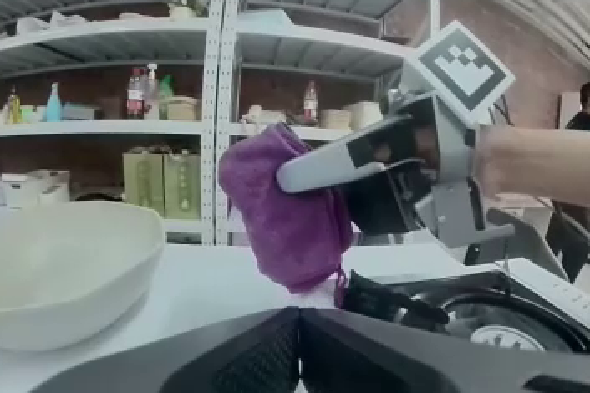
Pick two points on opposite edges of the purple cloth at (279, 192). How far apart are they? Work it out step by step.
Real size ≈ 13.1 cm
Endpoints: (252, 137), (323, 279)
Apparent size = √((323 - 252)² + (279 - 137)²) = 159 px
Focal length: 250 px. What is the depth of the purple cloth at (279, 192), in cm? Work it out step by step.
Depth = focal length × real size / apparent size = 250 × 13.1 / 159 = 20.6 cm
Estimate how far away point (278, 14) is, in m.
0.916
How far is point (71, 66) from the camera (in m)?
1.228
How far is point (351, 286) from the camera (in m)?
0.203
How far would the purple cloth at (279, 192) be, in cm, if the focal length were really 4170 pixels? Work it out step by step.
Depth = focal length × real size / apparent size = 4170 × 13.1 / 159 = 343.6 cm
